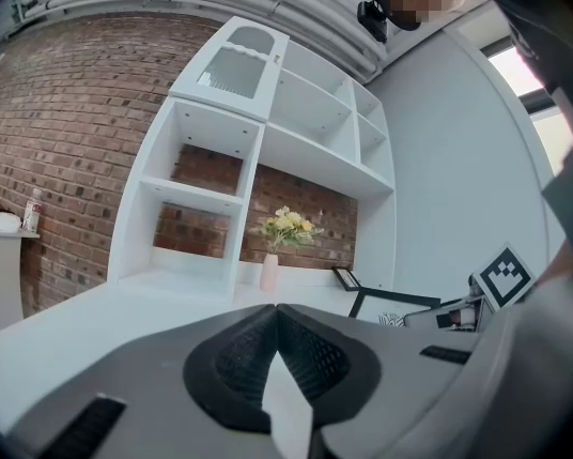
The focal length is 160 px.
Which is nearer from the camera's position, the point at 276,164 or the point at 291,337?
the point at 291,337

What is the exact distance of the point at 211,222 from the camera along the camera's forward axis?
0.621 meters

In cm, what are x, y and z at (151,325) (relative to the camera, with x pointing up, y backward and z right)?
(-14.3, -16.9, -19.1)

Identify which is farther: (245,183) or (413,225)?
(413,225)

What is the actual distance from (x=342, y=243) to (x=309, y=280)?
36.2cm

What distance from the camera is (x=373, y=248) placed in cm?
77.7

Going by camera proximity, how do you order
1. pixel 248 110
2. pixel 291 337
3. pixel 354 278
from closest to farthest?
pixel 291 337, pixel 248 110, pixel 354 278

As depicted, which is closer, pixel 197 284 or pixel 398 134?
pixel 197 284

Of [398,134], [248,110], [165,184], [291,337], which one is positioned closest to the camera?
[291,337]

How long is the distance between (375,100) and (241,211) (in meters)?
1.104

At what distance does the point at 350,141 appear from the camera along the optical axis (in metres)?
0.625

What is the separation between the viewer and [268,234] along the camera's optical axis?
628 millimetres

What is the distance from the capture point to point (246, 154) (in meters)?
0.561

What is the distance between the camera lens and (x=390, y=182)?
2.368ft

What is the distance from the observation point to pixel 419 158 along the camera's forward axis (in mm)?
870

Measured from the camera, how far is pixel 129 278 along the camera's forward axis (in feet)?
0.909

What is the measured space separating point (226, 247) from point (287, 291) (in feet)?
0.866

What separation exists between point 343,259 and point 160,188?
95.2cm

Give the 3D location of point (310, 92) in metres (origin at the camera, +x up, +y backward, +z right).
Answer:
(0.590, -0.563, 0.113)

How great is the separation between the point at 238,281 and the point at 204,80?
2.213ft

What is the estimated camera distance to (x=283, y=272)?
0.668 metres

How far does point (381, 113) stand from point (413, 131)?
1.178ft

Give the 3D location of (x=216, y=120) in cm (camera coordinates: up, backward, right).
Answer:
(31.7, -38.5, -20.1)
